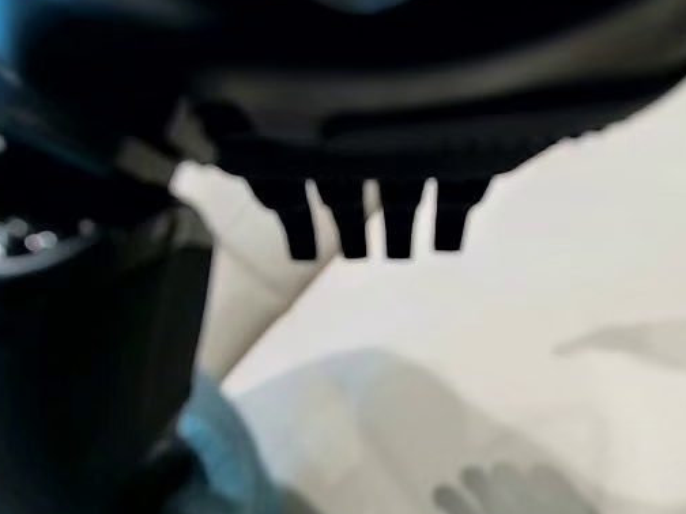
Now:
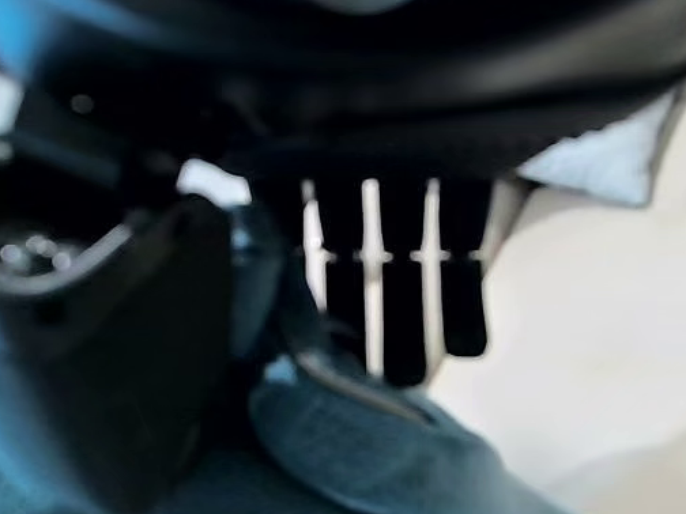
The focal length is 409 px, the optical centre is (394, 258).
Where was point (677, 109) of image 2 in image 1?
hidden
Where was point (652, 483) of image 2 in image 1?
[424, 366]
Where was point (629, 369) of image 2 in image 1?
[450, 283]
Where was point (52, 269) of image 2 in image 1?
on the gripper
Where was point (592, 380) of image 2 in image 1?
[425, 285]
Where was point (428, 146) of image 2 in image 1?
on the gripper
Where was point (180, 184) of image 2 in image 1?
on the gripper
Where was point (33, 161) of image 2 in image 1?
on the gripper
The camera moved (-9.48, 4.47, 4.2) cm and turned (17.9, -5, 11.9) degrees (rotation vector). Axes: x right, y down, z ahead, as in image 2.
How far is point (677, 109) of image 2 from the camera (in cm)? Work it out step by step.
In image 1: hidden, so can't triangulate
Depth by eye ≈ 47.5 cm
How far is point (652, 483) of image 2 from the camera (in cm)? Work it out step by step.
In image 1: (424, 366)
Lens distortion: small
Without the rotation = (424, 366) rotated by (-17.9, 5, -11.9) degrees = (507, 508)
Parallax in x = 507 - 652 = -145 px
Pixels from centre = 507 - 394 = 113 px
Depth = (focal length × move right - pixels from centre × move ahead) / parallax = (409 × (-9.48) - 113 × 4.2) / (-145) = (-3877.32 - 474.6) / (-145) = -4351.92 / (-145) = 30.0 cm
